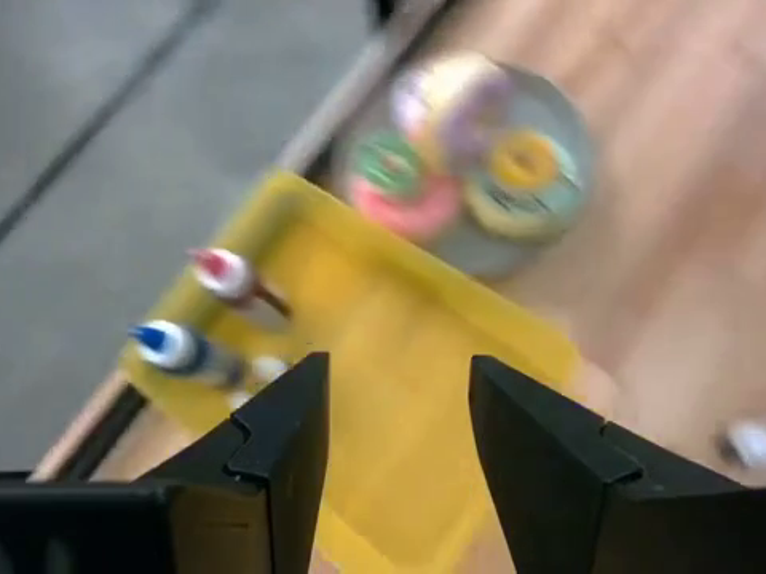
Prompt: Euclidean distance, fingertips → the blue-capped bottle seen at (174, 348)? Give it in mm.
Response: 244 mm.

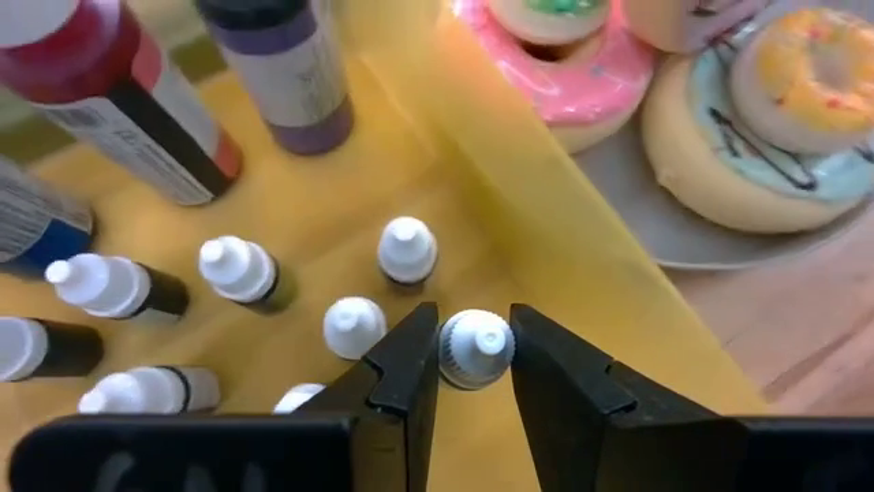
Prompt: Euclidean distance, fingertips → the small bottle seen at (111, 286)? Give it in mm.
Response: 103 mm.

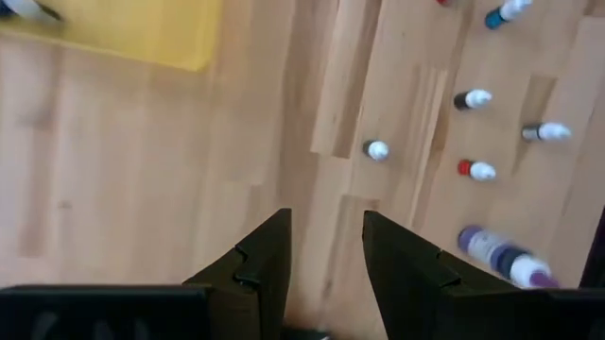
Prompt: Euclidean distance, fingertips → the small white-capped bottle seen at (543, 131)? Give it in mm.
Response: 318 mm.

